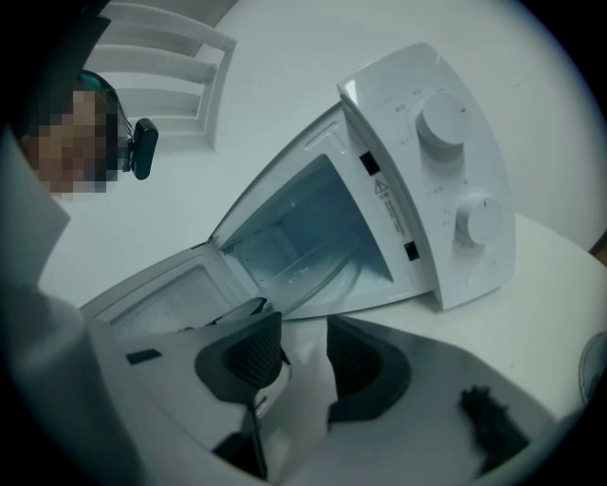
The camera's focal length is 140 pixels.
Give an estimate of the distance between pixel (x=272, y=225) and pixel (x=206, y=245).
1) 148 mm 2) 224 mm
-> 2) 224 mm
Determine whether pixel (x=272, y=225) or pixel (x=348, y=136) is closer to the camera.
1) pixel (x=348, y=136) 2) pixel (x=272, y=225)
-> 1) pixel (x=348, y=136)
I'm wondering how far pixel (x=348, y=136) is from pixel (x=240, y=168).
1) 680 mm 2) 2241 mm 3) 1234 mm
-> 1) 680 mm
Distance between pixel (x=407, y=263) and pixel (x=275, y=146) please
1) 602 mm 2) 1096 mm 3) 330 mm 4) 1997 mm
-> 1) 602 mm
